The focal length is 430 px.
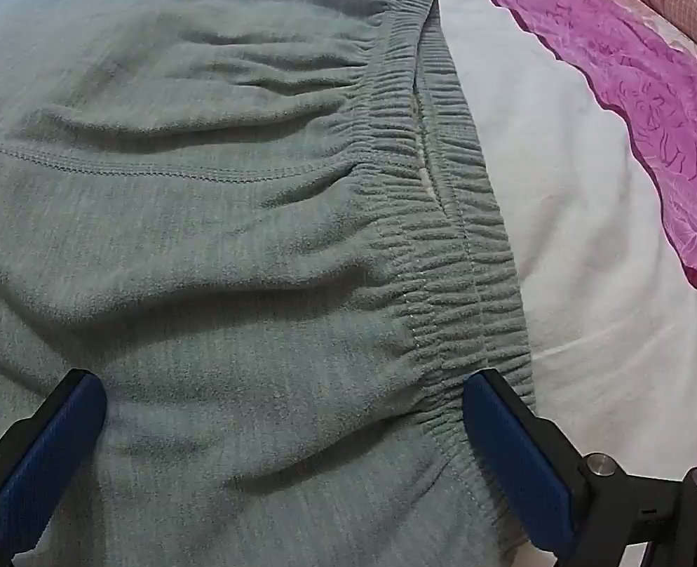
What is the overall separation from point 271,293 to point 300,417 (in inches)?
1.29

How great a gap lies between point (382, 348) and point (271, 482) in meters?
0.04

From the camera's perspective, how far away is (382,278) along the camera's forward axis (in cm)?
11.6

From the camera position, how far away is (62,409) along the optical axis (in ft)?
0.24

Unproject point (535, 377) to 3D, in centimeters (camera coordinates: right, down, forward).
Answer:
(5.2, 2.6, 11.0)

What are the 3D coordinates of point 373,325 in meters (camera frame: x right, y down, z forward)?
(0.006, 0.011, 0.109)

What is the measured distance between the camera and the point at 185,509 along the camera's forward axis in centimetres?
7.9

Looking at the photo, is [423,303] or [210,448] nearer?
[210,448]

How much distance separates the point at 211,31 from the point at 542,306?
0.18 metres

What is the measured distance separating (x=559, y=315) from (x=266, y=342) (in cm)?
8.6

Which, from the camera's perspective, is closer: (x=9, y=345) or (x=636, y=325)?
(x=9, y=345)

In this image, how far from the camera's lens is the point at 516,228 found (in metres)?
0.13

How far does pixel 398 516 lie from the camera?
0.09 meters

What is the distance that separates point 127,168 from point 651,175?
23.2 cm

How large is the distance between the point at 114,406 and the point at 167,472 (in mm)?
21

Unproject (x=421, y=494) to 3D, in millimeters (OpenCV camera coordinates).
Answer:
(18, 49, 91)

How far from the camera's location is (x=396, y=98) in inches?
6.19

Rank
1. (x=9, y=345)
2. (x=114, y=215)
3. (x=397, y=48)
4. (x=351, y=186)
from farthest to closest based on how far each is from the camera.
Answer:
(x=397, y=48) > (x=351, y=186) > (x=114, y=215) > (x=9, y=345)

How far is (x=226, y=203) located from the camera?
12.2 cm

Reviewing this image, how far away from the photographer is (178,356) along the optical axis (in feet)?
0.32

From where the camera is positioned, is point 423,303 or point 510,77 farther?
point 510,77

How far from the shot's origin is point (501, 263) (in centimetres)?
12.3

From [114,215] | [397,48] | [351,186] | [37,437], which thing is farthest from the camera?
[397,48]
